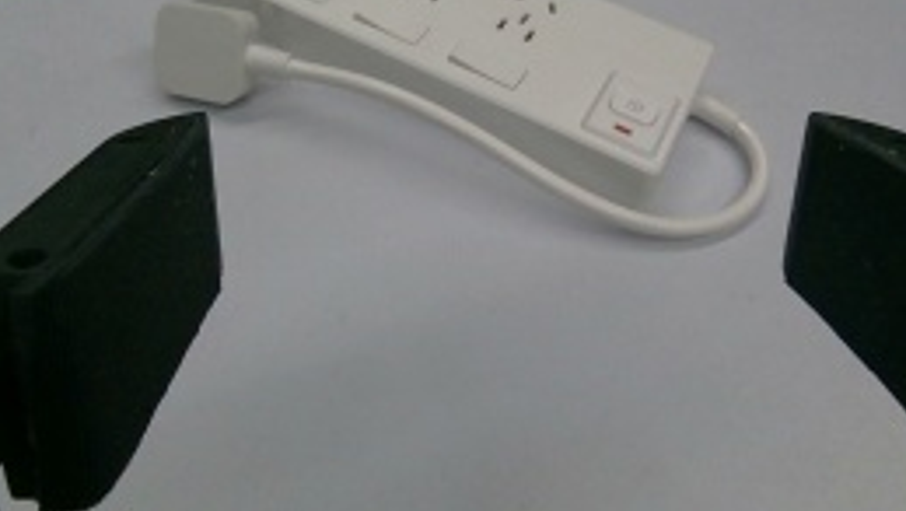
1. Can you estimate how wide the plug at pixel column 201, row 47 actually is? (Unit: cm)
In reality, the plug at pixel column 201, row 47 is 4.7cm wide.
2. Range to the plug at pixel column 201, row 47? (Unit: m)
The plug at pixel column 201, row 47 appears at a camera distance of 0.288m.
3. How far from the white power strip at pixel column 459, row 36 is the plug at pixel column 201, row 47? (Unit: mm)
The segment joining the plug at pixel column 201, row 47 and the white power strip at pixel column 459, row 36 has a length of 101mm.
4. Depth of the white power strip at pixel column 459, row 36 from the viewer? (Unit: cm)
The z-distance from the camera to the white power strip at pixel column 459, row 36 is 31.0cm.
